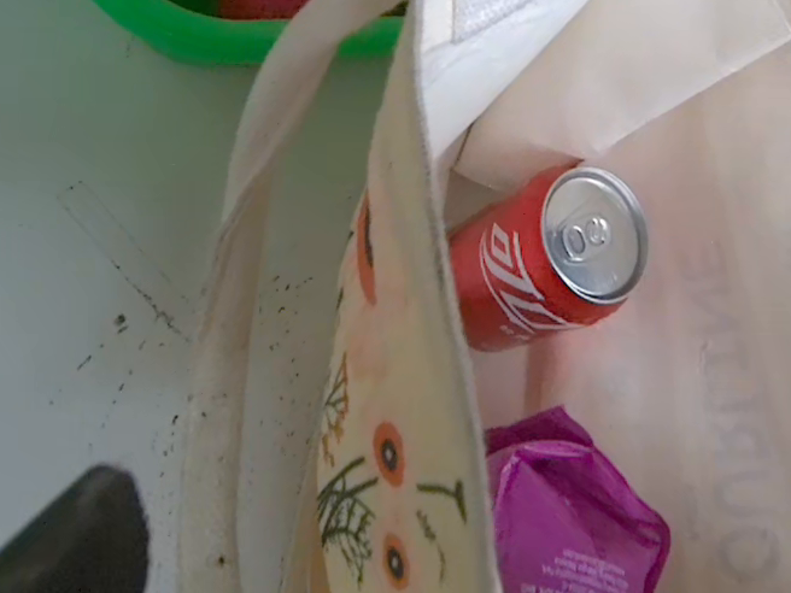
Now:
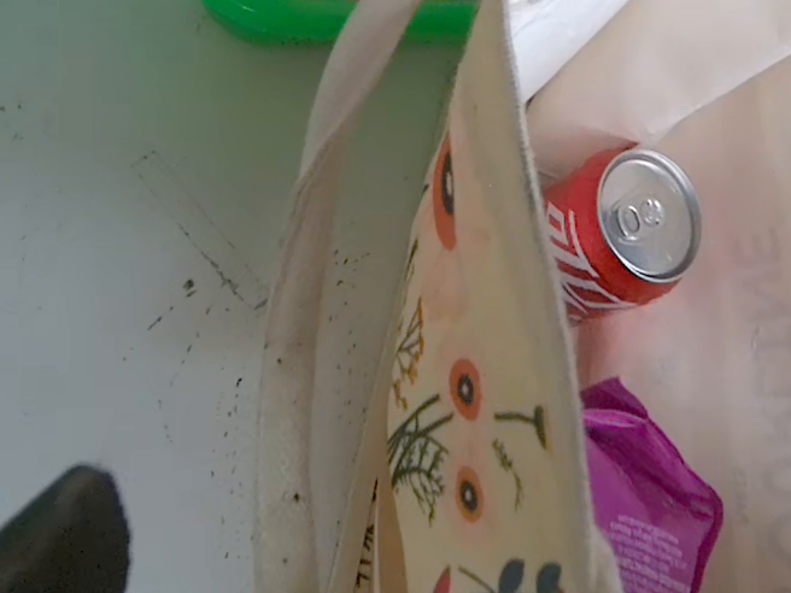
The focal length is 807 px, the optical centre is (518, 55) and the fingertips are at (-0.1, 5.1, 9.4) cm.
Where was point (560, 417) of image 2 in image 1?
[475, 493]
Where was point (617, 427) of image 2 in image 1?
[563, 456]
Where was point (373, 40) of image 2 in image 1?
[294, 78]
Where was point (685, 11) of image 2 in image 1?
[625, 30]
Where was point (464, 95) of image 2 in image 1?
[381, 149]
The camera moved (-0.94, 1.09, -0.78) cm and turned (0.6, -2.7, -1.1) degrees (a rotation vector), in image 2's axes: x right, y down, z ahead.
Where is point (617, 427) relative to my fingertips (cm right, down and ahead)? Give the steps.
In image 1: (563, 456)
Lens distortion: small
Without the rotation = (563, 456) rotated by (-0.6, 2.7, 1.1) degrees = (594, 469)
Parallax in y = 469 - 427 = 42 px
Pixels from centre = 469 - 55 = 414 px
Depth = (focal length * move down - pixels from centre * move ahead) / parallax = (807 * 1.09 - 414 * (-0.78)) / 42 = (879.63 - (-322.92)) / 42 = 1202.55 / 42 = 28.6 cm
Right of the camera: about 3.5 cm
Down from the camera: about 12.3 cm
Offset = (right, down, depth) - fingertips = (3.5, 12.3, 28.6) - (-0.1, 5.1, 9.4) = (3.6, 7.2, 19.2) cm
Between the fingers? no
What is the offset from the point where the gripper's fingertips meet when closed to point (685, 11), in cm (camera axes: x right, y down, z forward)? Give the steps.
In image 1: (625, 30)
Lens distortion: small
Without the rotation = (625, 30) rotated by (-0.6, 2.7, 1.1) degrees = (664, 41)
Parallax in y = 41 - 11 = 30 px
Pixels from centre = 41 - 55 = -14 px
Depth = (focal length * move down - pixels from centre * move ahead) / parallax = (807 * 1.09 - (-14) * (-0.78)) / 30 = (879.63 - 10.92) / 30 = 868.71 / 30 = 29.0 cm
Right of the camera = (x - centre x) * depth / focal length = (685 - 518) * 29.0 / 807 = 6.0 cm
Down from the camera = (y - centre y) * depth / focal length = (11 - 55) * 29.0 / 807 = -1.6 cm
Offset = (right, down, depth) - fingertips = (6.0, -1.6, 29.0) - (-0.1, 5.1, 9.4) = (6.1, -6.7, 19.6) cm
Between the fingers? no
